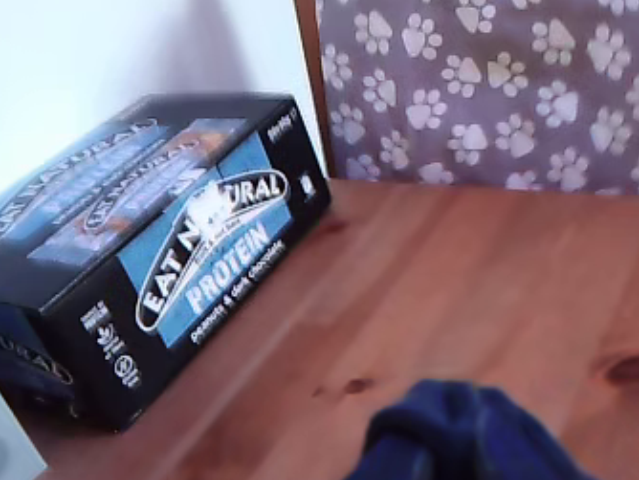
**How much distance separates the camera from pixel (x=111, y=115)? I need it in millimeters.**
663 millimeters.

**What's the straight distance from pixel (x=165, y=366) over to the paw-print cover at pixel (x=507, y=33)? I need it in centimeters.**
32.1 centimeters.

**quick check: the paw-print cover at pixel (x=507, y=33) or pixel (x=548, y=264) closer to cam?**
Pixel (x=548, y=264).

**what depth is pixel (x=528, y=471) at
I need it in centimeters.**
10.2 centimeters.

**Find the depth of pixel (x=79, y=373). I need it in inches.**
18.8 inches.

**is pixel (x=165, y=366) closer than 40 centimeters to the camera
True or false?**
False.

